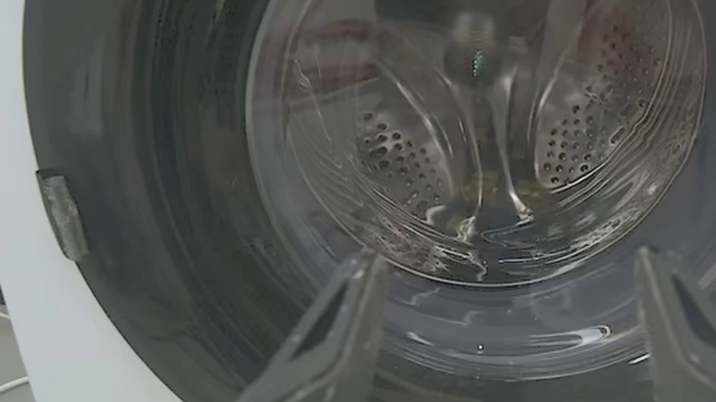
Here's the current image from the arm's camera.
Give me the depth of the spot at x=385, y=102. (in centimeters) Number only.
41.2
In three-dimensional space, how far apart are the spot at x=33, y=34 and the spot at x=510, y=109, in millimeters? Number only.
254
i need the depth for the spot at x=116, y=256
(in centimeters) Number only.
38.8
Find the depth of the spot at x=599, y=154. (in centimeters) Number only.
41.4
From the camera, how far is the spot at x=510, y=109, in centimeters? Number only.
40.7
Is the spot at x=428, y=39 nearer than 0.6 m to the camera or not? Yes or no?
Yes
